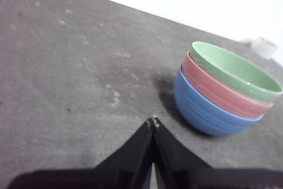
> Which way must you shift to be aligned with the red bowl @ [218, 92]: left or right? Answer in JSON.
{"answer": "right"}
> fingertips to the green bowl @ [236, 71] under 60 centimeters? Answer in JSON.
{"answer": true}
> How far forward, along the gripper's axis, is the red bowl @ [218, 92] from the tips of the jaws in cm? Answer in JSON.
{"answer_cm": 15.3}
